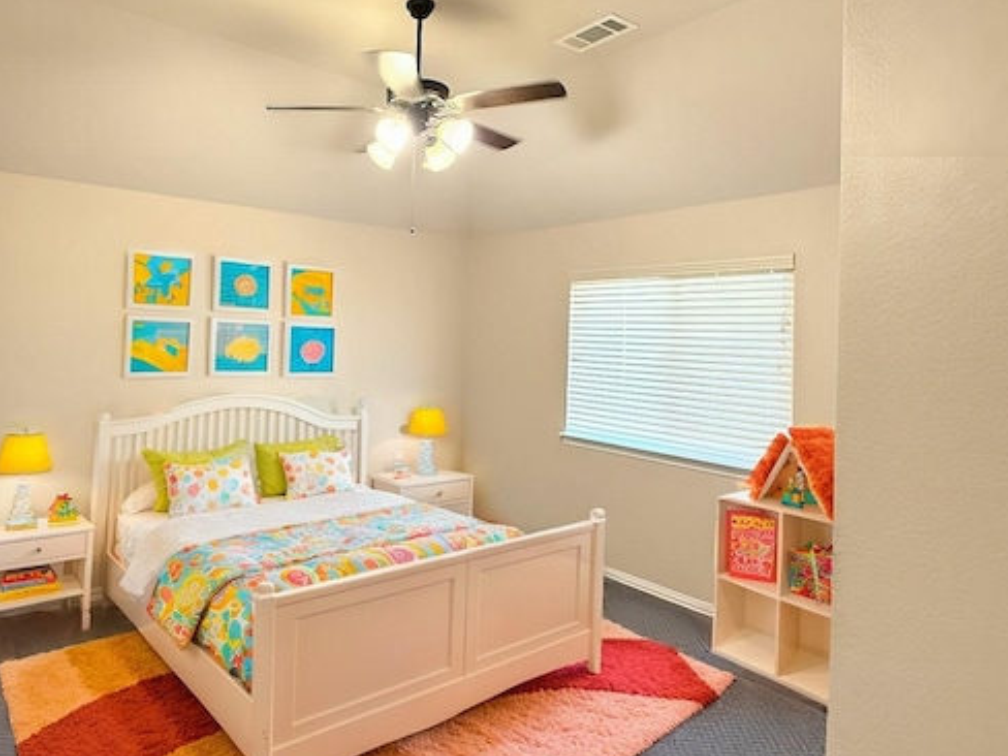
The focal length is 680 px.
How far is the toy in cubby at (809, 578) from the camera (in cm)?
302.0
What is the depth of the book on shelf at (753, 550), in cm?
313.7
